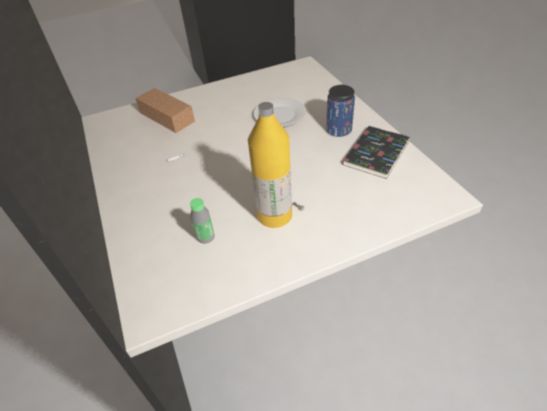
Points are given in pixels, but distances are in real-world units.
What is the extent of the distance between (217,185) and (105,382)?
1.101 metres

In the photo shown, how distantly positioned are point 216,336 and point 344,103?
3.813 ft

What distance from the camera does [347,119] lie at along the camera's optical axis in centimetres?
119.0

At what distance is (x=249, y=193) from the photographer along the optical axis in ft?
3.574

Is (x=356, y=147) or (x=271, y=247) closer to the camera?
(x=271, y=247)

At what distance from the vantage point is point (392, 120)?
284.8 centimetres

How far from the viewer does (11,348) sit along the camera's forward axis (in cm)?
181.6

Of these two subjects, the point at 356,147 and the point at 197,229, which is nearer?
the point at 197,229

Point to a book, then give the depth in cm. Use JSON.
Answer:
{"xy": [376, 151], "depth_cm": 115.2}

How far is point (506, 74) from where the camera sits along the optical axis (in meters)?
3.177

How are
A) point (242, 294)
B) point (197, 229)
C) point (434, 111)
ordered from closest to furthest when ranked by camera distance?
point (242, 294)
point (197, 229)
point (434, 111)

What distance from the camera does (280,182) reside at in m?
0.900

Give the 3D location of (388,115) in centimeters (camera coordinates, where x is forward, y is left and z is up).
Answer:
(289.5, -80.7, 63.3)

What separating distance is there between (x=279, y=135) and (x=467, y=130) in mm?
2296

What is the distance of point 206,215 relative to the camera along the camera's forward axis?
92.3 cm

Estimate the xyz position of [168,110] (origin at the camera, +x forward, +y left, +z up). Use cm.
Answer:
(129.0, 32.7, 29.8)

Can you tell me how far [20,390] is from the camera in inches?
66.36

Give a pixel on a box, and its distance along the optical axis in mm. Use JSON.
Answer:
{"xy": [165, 110], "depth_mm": 1291}

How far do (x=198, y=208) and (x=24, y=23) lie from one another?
0.593 meters
